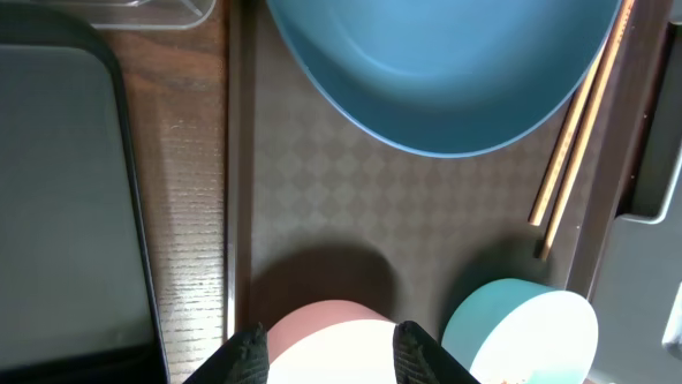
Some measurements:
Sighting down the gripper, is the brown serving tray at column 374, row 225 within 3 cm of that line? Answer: nope
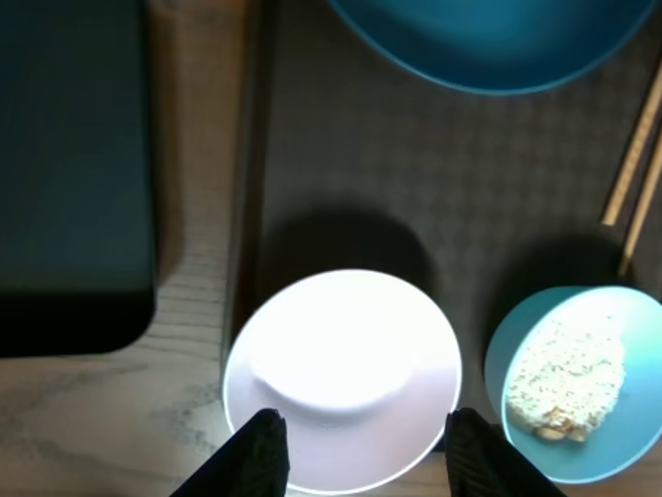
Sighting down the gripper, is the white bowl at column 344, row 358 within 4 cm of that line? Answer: nope
